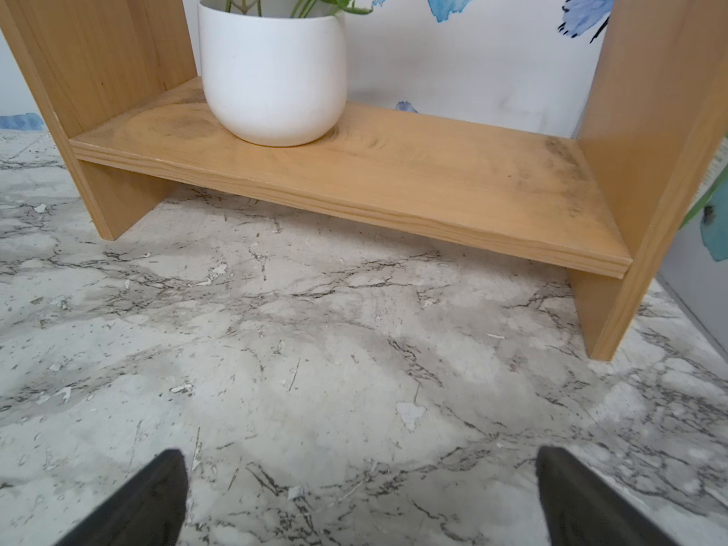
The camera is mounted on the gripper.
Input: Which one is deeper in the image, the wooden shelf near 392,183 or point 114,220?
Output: point 114,220
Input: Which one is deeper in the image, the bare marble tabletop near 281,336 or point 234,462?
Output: bare marble tabletop near 281,336
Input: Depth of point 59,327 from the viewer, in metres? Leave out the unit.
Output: 0.222
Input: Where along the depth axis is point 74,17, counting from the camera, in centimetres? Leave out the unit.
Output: 22.1
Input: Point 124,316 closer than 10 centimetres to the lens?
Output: No
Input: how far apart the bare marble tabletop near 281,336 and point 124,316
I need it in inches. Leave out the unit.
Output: 4.1
